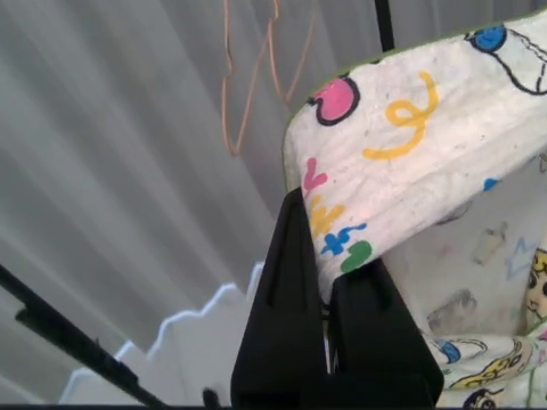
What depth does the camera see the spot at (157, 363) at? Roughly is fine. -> Roughly 134 centimetres.
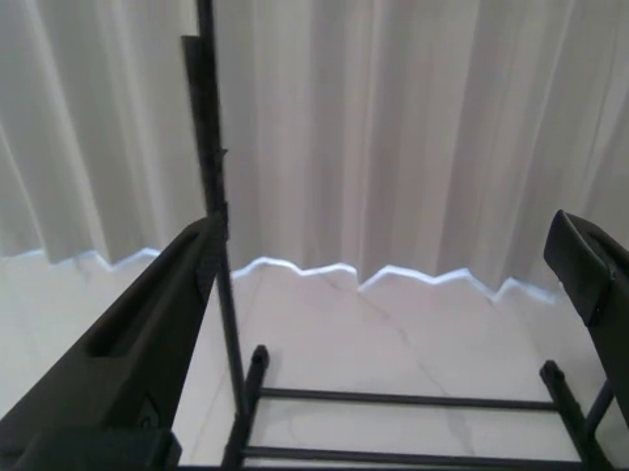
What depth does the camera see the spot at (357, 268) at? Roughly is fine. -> Roughly 134 centimetres.
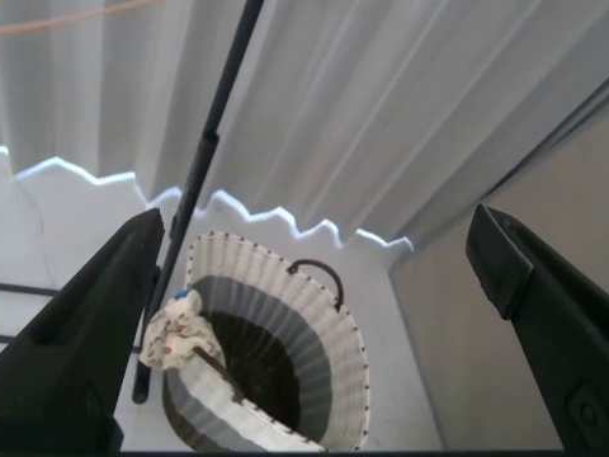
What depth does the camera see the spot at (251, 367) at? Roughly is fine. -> Roughly 116 centimetres.
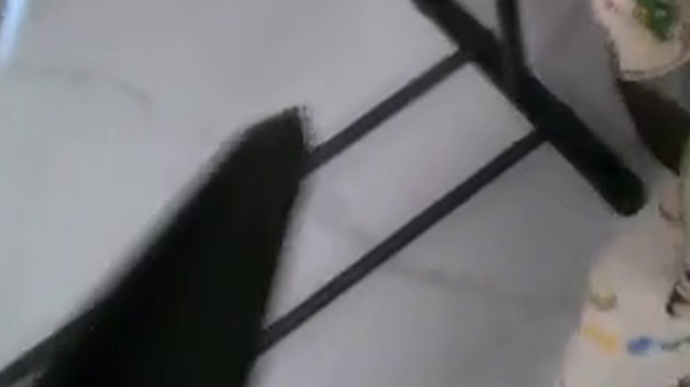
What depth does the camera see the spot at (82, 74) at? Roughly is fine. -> Roughly 115 centimetres.
